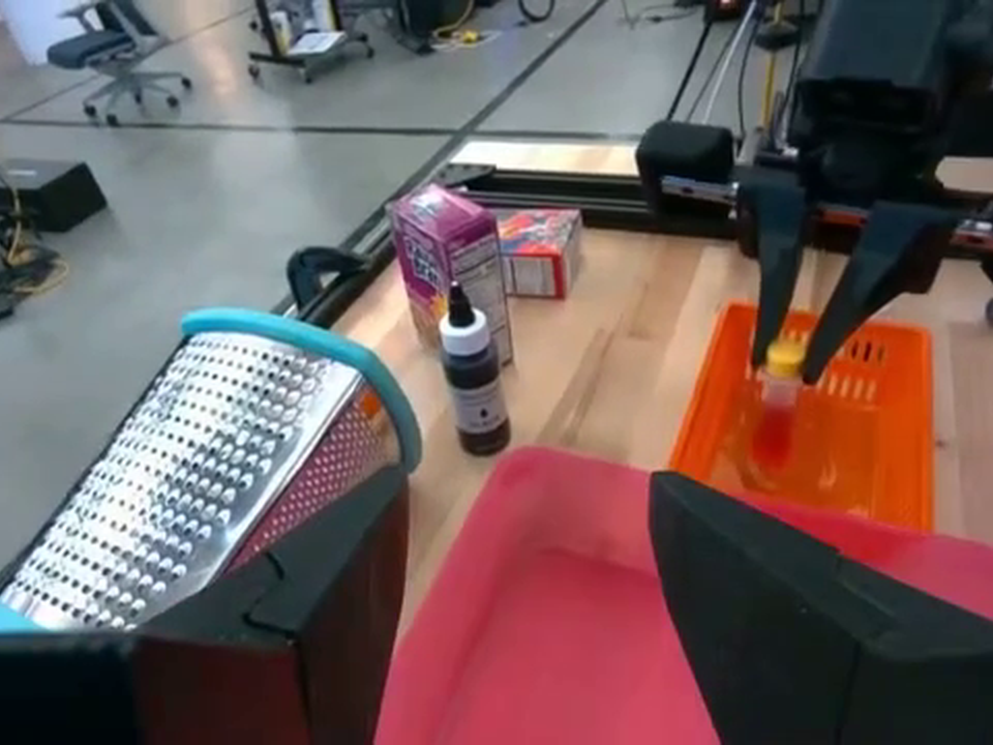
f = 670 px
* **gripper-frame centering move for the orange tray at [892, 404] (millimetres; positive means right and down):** (233, 89)
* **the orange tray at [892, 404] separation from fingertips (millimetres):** 360
